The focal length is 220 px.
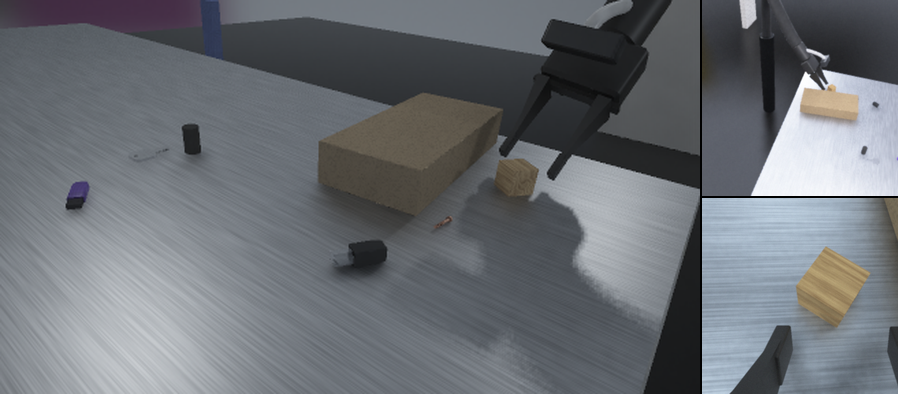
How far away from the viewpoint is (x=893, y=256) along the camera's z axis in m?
0.149

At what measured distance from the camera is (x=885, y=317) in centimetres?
13.4

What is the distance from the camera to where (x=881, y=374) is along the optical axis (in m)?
0.123

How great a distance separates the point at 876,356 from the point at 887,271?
5.7 cm

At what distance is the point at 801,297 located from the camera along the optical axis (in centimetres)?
12.5

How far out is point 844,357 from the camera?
0.418 feet

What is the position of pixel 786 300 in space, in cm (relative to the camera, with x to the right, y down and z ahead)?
(-0.8, 0.3, 14.1)

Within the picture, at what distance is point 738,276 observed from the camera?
0.147 m

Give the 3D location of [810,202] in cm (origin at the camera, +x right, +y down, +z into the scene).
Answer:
(0.8, -7.0, 16.6)

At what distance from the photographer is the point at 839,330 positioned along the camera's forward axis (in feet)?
0.436

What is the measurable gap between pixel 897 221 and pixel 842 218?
1.54 inches

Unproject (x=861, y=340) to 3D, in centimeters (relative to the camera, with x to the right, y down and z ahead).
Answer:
(3.7, 2.7, 13.0)

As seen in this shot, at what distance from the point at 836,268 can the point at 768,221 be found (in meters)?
0.072

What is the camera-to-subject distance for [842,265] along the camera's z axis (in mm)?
116

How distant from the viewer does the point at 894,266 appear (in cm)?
14.6
